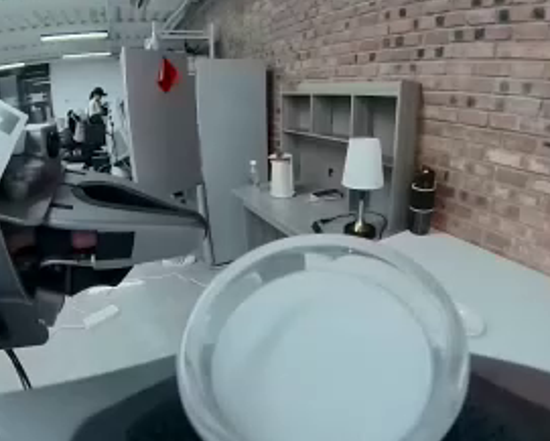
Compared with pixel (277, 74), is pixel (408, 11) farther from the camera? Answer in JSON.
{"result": false}

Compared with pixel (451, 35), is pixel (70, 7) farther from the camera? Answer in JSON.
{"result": true}

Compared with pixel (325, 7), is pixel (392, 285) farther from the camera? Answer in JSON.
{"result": false}

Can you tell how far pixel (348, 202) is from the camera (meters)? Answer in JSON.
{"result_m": 1.49}

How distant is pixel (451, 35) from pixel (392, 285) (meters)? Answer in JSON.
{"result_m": 1.20}

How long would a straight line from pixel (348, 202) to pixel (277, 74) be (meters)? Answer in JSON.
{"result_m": 1.11}

